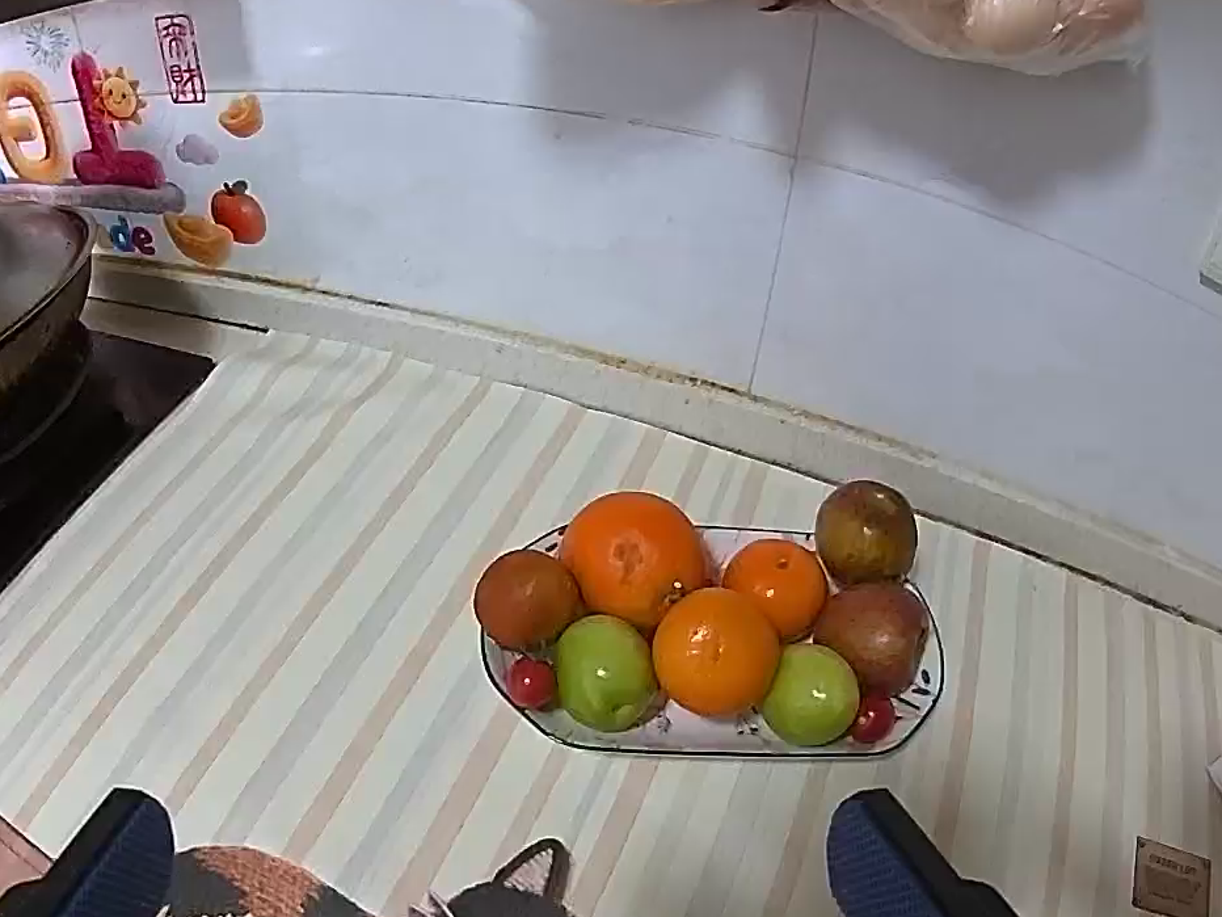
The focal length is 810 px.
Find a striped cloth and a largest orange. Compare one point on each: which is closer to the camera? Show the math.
Striped cloth: at (245, 638), depth ≈ 48.4 cm
Largest orange: at (632, 549), depth ≈ 42.1 cm
Comparison: 42.1 < 48.4
Closer to the camera: largest orange
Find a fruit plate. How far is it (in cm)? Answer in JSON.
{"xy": [669, 732], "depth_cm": 42.2}
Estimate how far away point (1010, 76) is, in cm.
30.5
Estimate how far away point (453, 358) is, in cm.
63.5
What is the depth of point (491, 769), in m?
0.426
